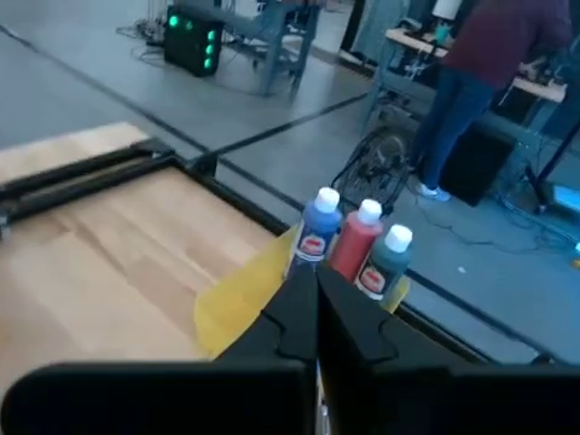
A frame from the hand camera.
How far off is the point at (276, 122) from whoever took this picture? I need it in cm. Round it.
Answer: I'd estimate 310 centimetres.
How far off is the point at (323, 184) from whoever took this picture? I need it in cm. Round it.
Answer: I'd estimate 254 centimetres.
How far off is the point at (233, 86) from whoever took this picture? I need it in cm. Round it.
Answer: I'd estimate 347 centimetres.
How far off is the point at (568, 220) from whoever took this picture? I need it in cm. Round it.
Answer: I'd estimate 298 centimetres.
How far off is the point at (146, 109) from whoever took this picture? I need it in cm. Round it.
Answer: I'd estimate 275 centimetres.
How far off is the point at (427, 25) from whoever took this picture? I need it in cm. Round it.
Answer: I'd estimate 299 centimetres.
